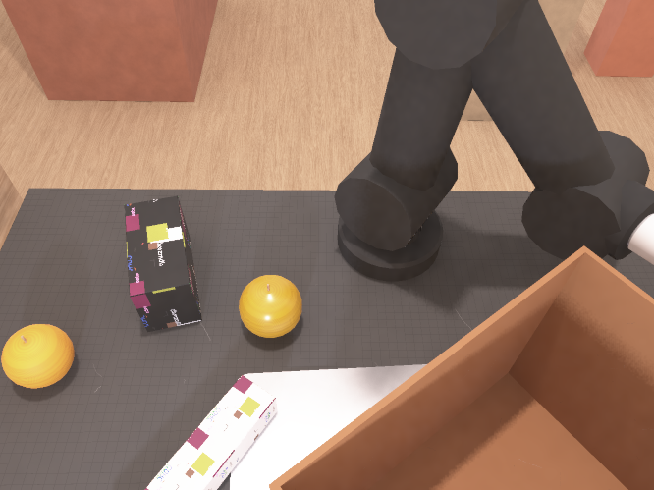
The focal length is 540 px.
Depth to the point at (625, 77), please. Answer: 208.1 cm.
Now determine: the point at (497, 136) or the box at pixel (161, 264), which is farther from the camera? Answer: The point at (497, 136).
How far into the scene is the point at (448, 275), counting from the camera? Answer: 67.8 cm.
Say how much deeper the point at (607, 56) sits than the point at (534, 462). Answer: 148.5 cm.
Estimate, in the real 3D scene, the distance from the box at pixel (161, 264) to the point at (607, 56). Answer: 202.2 cm.
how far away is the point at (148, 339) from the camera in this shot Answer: 61.5 cm.
